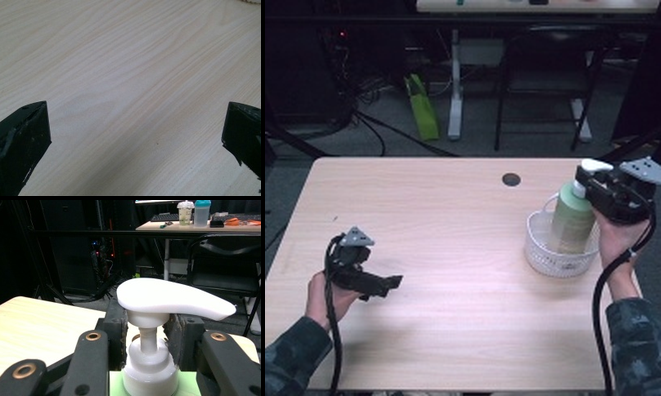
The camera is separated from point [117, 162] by 164 millimeters.
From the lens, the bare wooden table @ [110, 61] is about 210 millimeters away.
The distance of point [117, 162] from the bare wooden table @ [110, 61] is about 113 millimeters.
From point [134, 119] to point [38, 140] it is 117 millimeters.
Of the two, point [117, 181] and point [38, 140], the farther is point [117, 181].
